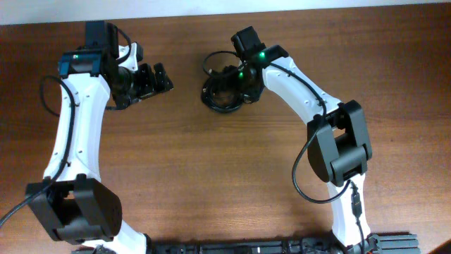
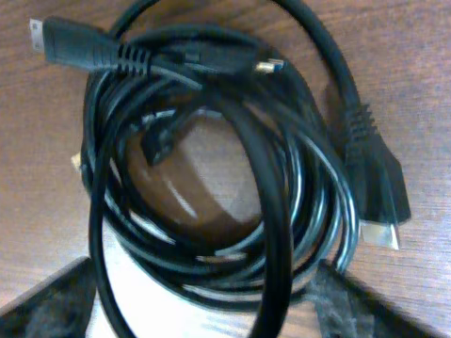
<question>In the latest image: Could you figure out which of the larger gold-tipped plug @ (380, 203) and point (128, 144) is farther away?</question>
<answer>Probably point (128, 144).</answer>
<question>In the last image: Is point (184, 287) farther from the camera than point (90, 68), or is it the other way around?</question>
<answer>Point (184, 287) is the farther one.</answer>
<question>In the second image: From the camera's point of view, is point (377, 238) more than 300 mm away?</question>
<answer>No.</answer>
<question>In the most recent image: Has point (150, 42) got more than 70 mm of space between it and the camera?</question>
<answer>Yes.</answer>
